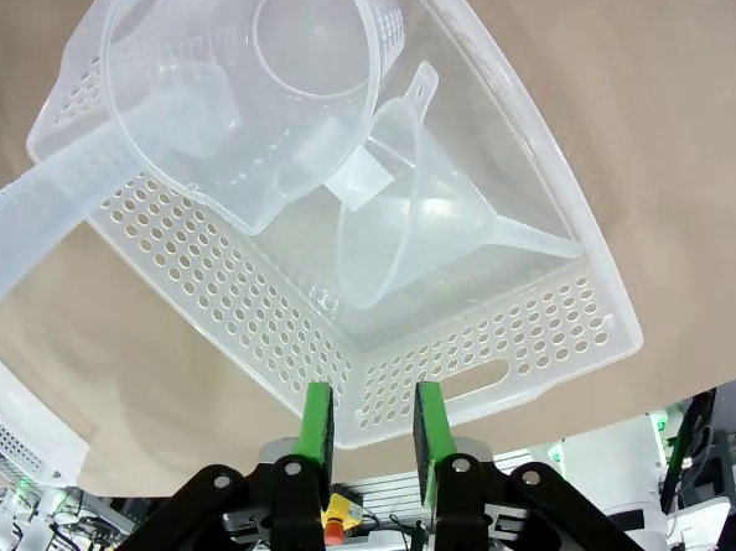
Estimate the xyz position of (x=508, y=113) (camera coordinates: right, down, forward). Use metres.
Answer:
(0.076, -0.088, 0.225)

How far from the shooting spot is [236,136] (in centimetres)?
25.6

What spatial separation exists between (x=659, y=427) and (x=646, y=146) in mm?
465

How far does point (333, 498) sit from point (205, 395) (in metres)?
0.435

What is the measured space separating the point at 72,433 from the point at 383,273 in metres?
0.600

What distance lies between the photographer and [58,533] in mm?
1258

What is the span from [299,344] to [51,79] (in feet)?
0.883

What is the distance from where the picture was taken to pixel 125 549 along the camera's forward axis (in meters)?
0.070

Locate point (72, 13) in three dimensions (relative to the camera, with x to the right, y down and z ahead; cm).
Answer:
(-19.4, -17.7, 21.4)

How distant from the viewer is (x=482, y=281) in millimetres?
293

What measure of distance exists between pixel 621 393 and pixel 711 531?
802mm

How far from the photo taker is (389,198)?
0.880 feet

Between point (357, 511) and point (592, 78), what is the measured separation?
0.788m

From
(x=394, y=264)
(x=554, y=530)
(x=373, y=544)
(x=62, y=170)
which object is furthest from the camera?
(x=373, y=544)

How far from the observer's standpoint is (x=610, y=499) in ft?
1.400

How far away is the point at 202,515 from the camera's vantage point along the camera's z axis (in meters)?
0.083

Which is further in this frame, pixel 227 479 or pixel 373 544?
pixel 373 544

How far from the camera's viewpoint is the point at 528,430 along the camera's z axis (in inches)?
14.87

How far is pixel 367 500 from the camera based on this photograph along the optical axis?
0.792 m

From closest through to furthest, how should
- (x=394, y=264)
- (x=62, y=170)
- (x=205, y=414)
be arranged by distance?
1. (x=62, y=170)
2. (x=394, y=264)
3. (x=205, y=414)

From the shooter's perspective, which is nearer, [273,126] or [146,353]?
[273,126]

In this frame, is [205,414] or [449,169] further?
[205,414]

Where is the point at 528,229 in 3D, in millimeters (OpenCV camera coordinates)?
(99, -29, 265)
